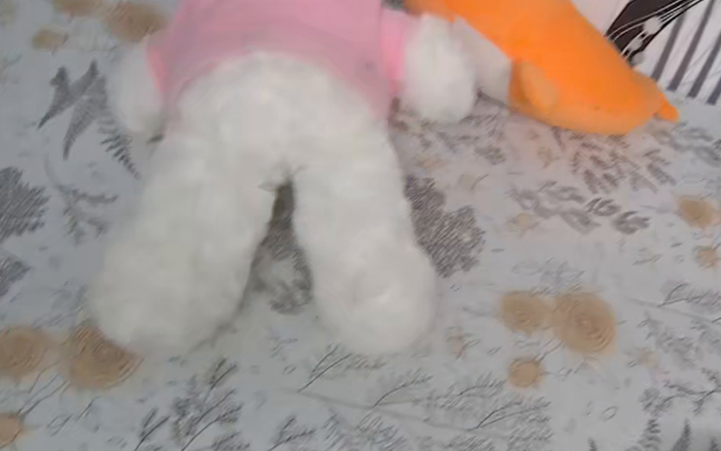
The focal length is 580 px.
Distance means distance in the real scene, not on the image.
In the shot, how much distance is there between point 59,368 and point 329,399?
13.6 cm

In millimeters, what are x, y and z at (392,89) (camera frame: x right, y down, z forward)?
(20, -69, 341)

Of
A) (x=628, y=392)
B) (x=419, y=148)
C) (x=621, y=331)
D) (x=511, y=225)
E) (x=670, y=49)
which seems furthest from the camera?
(x=670, y=49)

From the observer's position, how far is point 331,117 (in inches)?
12.02

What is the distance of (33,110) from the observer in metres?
0.39

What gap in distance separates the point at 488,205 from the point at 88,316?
0.25 meters

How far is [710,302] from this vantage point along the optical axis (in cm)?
37.1

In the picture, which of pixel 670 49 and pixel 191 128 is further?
pixel 670 49

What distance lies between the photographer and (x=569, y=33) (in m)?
0.39

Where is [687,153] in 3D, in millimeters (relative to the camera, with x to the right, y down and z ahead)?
(256, -51, 445)

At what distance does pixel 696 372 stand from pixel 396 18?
0.890ft

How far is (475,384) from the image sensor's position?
0.32 m

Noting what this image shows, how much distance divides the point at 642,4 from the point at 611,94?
10.0 centimetres

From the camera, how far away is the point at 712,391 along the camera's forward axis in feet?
1.10

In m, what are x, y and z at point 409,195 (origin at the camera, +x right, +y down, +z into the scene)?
(0.034, -0.016, 0.390)

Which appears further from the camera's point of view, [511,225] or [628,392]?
[511,225]

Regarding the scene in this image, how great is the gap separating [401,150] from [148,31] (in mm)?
190

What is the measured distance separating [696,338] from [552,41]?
0.20 m

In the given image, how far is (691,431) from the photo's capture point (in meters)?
0.32

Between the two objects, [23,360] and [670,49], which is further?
[670,49]

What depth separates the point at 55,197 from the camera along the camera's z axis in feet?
1.18

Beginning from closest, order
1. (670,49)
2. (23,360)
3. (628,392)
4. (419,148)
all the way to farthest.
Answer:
(23,360) → (628,392) → (419,148) → (670,49)

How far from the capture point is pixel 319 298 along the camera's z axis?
0.31 meters
